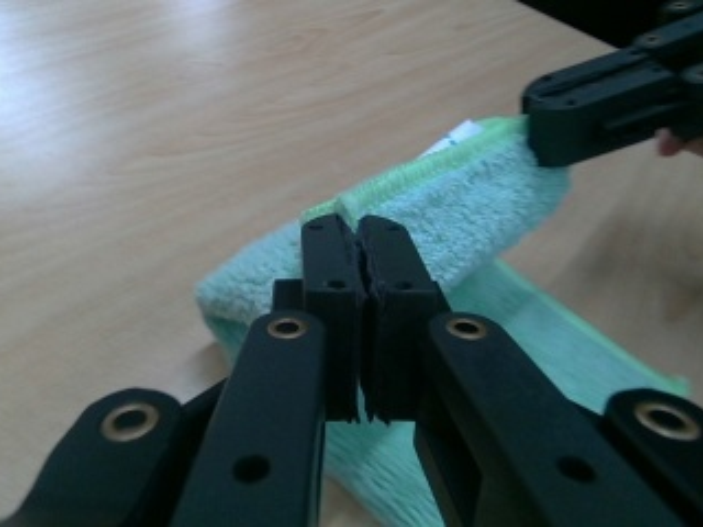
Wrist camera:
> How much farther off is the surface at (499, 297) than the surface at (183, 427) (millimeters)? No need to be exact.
158 millimetres
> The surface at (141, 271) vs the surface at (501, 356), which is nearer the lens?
The surface at (501, 356)
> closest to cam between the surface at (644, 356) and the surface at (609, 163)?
The surface at (644, 356)
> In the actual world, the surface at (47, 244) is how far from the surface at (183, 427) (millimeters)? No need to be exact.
166 millimetres
